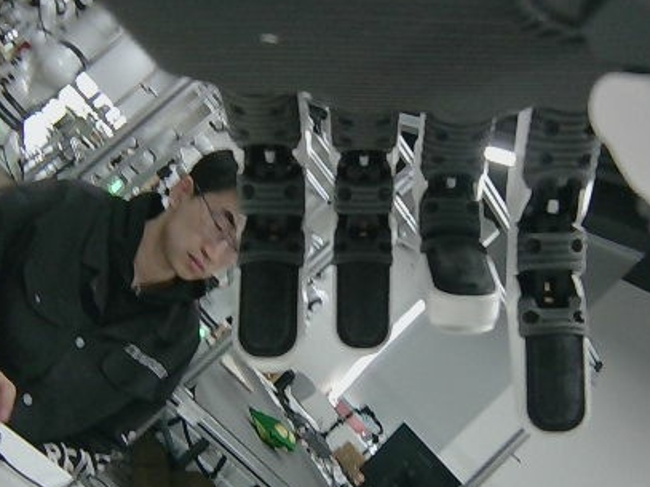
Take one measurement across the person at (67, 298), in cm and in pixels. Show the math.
True size ≈ 51.7 cm
Endpoints: (48, 180), (95, 462)
Size in the image = √((95 - 48)² + (462 - 180)²) = 286 px
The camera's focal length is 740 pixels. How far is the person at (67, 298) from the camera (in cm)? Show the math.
Depth = focal length × true size / size in the image = 740 × 51.7 / 286 = 133.8 cm
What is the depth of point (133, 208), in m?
1.373
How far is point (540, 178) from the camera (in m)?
0.183
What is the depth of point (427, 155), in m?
0.197
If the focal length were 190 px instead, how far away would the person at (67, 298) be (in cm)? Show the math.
Depth = focal length × true size / size in the image = 190 × 51.7 / 286 = 34.3 cm
